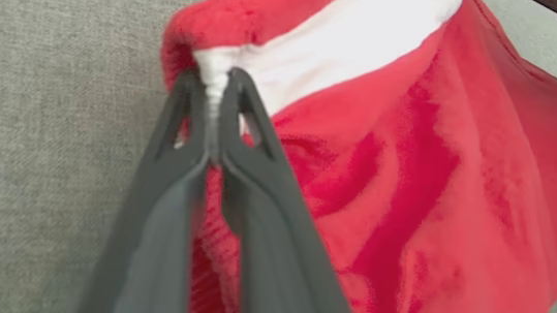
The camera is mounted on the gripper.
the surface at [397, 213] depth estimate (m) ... 0.192
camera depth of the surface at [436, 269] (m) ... 0.187
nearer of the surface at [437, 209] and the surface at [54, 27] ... surface at [54, 27]
